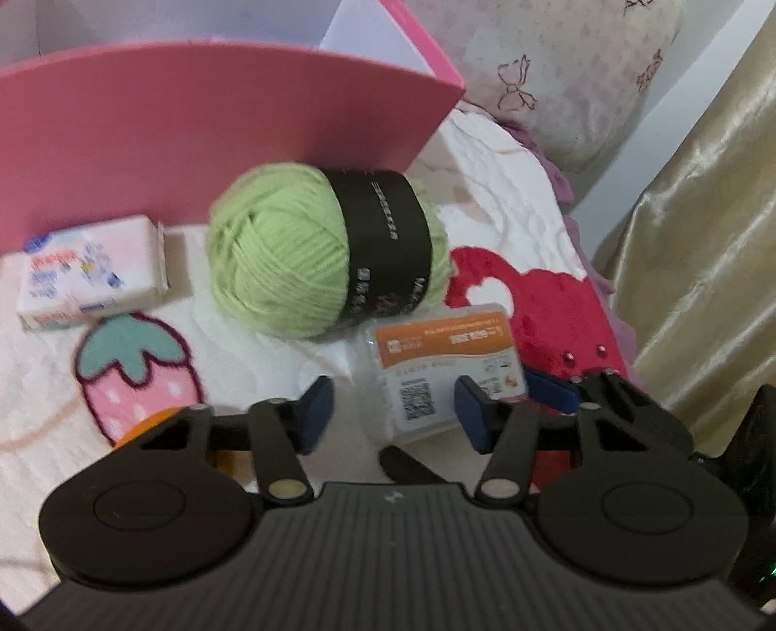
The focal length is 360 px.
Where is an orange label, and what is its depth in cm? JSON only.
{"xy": [444, 337], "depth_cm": 17.2}
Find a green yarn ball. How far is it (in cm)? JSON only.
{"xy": [315, 257], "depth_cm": 13.0}
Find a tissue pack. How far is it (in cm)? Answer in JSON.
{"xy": [92, 272], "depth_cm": 12.3}
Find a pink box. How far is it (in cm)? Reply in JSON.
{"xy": [194, 131], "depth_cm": 12.0}
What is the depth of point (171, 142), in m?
0.12
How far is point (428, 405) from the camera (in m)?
0.16
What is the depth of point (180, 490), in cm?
5.5
